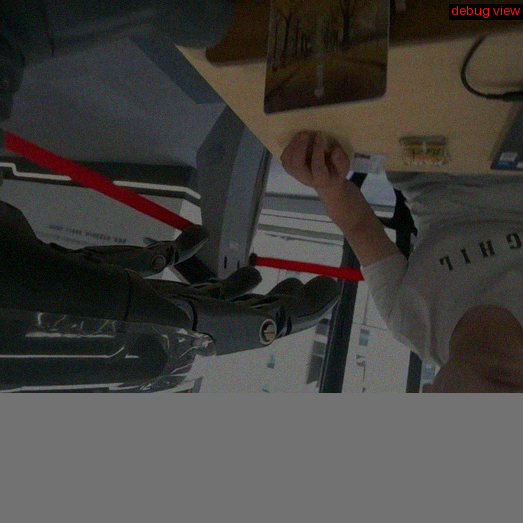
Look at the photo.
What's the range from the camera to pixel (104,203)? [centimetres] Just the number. 356
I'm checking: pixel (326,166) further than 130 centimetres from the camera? no
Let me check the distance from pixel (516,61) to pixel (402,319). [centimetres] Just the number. 62
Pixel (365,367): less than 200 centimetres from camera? no
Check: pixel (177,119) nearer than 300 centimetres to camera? yes
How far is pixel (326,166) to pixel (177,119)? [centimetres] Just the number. 198
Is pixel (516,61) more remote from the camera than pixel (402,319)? no
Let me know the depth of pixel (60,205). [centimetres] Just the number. 381
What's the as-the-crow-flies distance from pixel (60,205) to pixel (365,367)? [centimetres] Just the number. 352
